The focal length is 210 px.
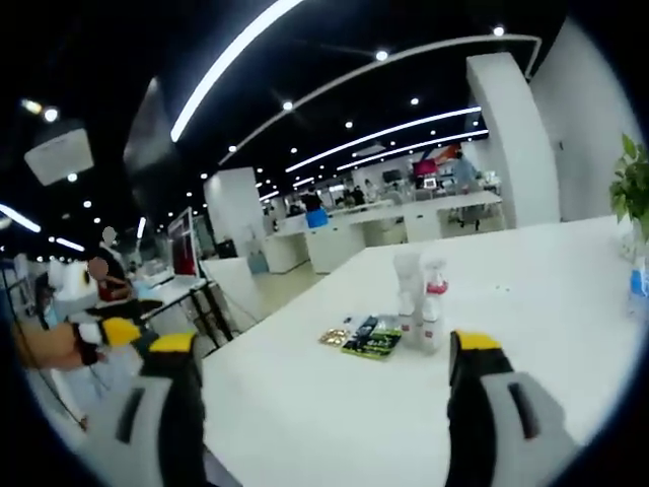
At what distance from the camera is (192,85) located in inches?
61.48

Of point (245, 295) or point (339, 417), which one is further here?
point (245, 295)

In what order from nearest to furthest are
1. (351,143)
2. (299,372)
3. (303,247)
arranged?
(299,372)
(303,247)
(351,143)

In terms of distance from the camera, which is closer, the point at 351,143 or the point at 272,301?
the point at 272,301

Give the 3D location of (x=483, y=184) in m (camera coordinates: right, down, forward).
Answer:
(3.434, -1.246, 3.586)

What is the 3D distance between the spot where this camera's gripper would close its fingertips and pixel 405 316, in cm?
27.1

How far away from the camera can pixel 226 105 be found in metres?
2.308

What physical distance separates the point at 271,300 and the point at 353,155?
409.9cm

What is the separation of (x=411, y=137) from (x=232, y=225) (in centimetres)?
500.1

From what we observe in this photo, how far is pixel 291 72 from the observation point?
2042mm

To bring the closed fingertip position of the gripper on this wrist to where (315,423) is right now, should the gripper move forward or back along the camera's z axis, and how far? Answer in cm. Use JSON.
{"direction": "forward", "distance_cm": 10.9}

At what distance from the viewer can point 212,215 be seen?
4.468m

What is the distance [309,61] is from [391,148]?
3737 millimetres

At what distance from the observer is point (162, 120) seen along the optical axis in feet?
1.296

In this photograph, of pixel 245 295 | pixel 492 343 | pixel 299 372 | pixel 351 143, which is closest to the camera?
pixel 492 343

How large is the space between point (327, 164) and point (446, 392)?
17.908 ft

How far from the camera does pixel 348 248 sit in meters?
2.900

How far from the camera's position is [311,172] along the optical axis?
5301mm

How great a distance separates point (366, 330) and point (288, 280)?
10.060 feet

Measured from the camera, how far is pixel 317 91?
8.068ft

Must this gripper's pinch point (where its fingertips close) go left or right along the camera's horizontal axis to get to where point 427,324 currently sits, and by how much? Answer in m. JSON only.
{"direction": "right", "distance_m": 0.160}

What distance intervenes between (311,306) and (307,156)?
16.591 feet

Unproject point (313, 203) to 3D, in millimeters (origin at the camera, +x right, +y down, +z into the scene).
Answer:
(-274, -862, 4798)

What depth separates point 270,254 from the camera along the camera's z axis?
392.3cm

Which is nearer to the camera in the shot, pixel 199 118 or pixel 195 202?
pixel 199 118

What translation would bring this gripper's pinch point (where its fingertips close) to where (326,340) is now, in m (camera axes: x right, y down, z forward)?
(-0.011, 0.182, 0.343)

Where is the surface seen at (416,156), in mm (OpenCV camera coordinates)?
(2454, -2294, 5082)
